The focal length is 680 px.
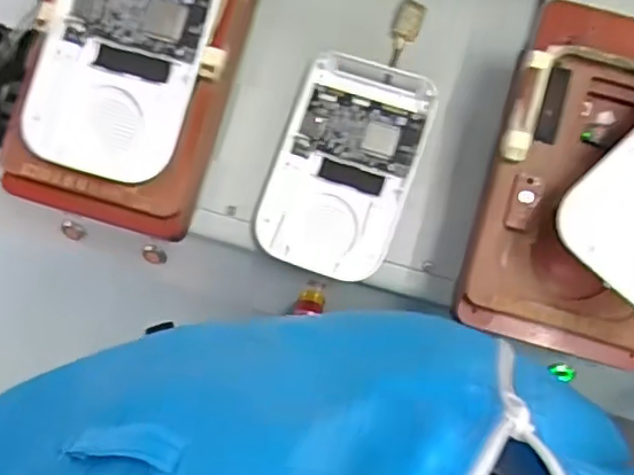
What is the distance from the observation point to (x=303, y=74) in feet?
1.718

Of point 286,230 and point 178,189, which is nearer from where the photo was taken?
point 178,189

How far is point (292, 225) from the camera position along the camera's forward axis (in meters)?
0.504

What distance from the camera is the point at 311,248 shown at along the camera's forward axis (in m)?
0.497

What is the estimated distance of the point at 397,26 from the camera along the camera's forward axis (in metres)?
0.534

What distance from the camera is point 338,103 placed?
20.42 inches

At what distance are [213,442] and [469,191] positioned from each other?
0.369 metres

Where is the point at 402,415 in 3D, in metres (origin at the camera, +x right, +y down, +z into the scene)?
(0.028, 0.059, 0.223)

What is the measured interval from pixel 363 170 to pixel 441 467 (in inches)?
13.67

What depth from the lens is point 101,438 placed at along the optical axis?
203 millimetres

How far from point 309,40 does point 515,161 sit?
197 mm

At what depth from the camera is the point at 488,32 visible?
1.726 feet

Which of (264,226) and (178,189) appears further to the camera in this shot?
(264,226)

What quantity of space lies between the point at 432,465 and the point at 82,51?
365mm

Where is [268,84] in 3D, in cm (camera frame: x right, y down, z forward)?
(-3.8, -11.9, 52.4)

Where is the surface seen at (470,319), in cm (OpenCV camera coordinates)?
(9.9, 5.3, 43.5)

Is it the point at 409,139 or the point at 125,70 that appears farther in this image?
the point at 409,139

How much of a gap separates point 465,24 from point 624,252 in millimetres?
242

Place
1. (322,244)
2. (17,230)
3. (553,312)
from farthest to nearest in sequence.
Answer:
(17,230), (322,244), (553,312)

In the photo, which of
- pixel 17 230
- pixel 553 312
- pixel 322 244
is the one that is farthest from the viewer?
pixel 17 230

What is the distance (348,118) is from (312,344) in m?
0.252

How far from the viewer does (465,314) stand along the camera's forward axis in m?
0.436

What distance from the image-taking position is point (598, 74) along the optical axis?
45.1 cm
